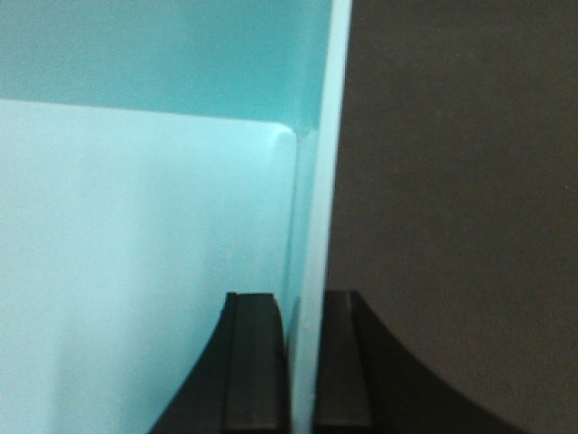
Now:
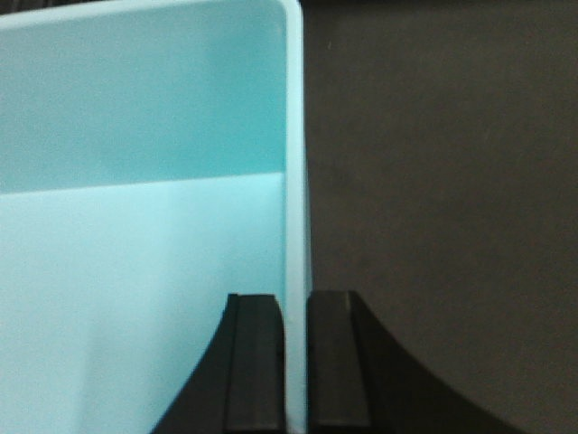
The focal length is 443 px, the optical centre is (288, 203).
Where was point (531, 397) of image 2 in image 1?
[465, 343]
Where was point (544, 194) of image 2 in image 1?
[490, 164]
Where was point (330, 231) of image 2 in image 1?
hidden
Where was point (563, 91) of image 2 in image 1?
[516, 71]
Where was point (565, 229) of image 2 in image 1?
[507, 195]
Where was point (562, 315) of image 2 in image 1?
[498, 271]
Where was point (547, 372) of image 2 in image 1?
[481, 321]
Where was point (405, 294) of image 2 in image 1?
[356, 251]
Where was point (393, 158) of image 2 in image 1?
[353, 127]
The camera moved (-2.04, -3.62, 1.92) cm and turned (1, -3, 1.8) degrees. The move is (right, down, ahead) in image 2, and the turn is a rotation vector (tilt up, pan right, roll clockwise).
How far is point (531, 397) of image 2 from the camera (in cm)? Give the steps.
Same point in image 1: (465, 343)
Lens distortion: small
With the camera's turn undone = (465, 343) rotated by (-1, 3, -1.8) degrees = (498, 349)
Disparity in y = 349 − 397 = -48 px
Pixels from centre = 349 − 203 = 146 px
Depth = (focal length × move down − pixels from centre × move ahead) ÷ disparity = (443 × (-3.62) − 146 × 1.92) ÷ (-48) = (-1603.66 − 280.32) ÷ (-48) = -1883.98 ÷ (-48) = 39.2 cm
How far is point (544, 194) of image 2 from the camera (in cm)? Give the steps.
Same point in image 1: (490, 164)
Lens distortion: small
With the camera's turn undone = (490, 164) rotated by (-1, 3, -1.8) degrees = (517, 164)
Disparity in y = 164 − 194 = -30 px
Pixels from centre = 164 − 203 = -39 px
Depth = (focal length × move down − pixels from centre × move ahead) ÷ disparity = (443 × (-3.62) − (-39) × 1.92) ÷ (-30) = (-1603.66 − (-74.88)) ÷ (-30) = -1528.78 ÷ (-30) = 51.0 cm
